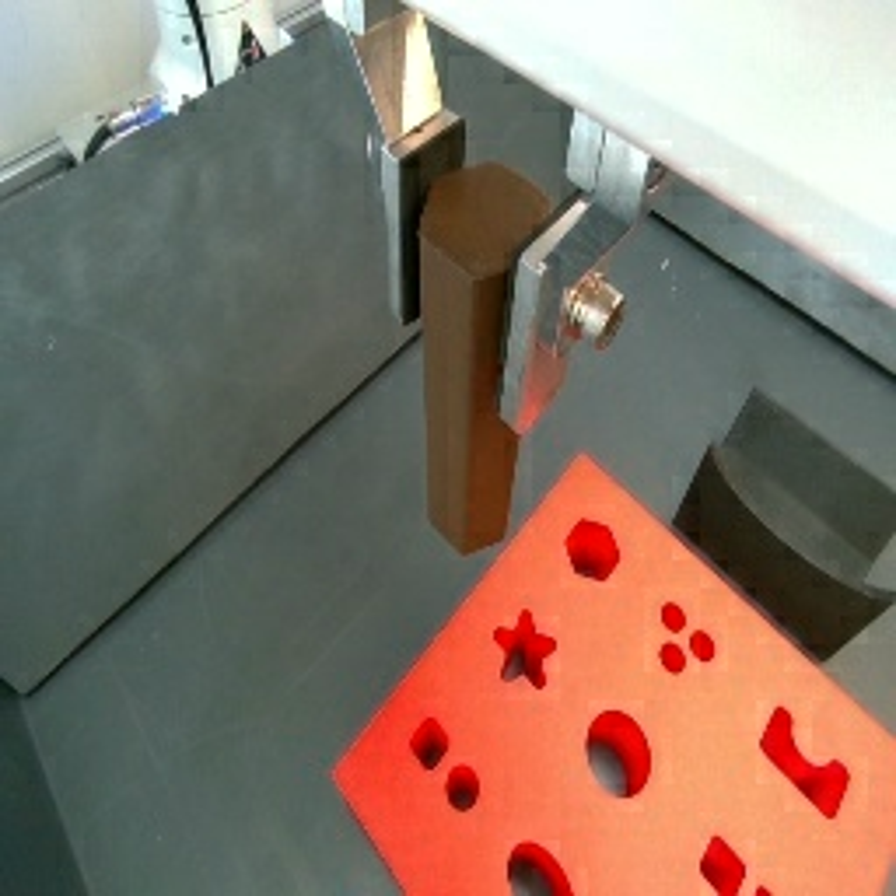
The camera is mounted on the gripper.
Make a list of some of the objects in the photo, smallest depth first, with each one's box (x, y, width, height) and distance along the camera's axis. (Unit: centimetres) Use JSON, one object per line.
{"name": "red board with holes", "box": [336, 458, 560, 438], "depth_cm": 31.4}
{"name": "dark gray curved block", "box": [676, 392, 220, 266], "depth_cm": 41.6}

